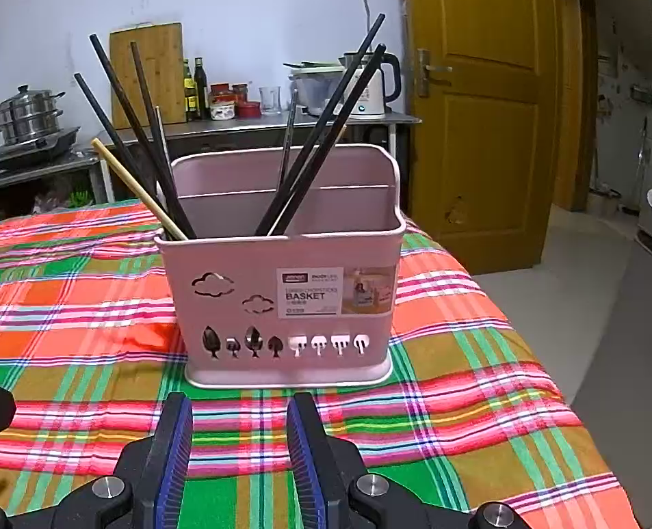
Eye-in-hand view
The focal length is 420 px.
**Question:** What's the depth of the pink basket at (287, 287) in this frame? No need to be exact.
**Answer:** Around 24 centimeters

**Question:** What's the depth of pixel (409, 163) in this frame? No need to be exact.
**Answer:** Around 161 centimeters

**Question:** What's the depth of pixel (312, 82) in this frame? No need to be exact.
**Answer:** Around 152 centimeters

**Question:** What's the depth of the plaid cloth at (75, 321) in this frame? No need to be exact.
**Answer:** Around 33 centimeters

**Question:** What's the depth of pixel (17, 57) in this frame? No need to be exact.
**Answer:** Around 128 centimeters

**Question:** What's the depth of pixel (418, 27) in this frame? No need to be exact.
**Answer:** Around 136 centimeters

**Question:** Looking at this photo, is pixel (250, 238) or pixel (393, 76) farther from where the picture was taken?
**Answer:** Pixel (393, 76)

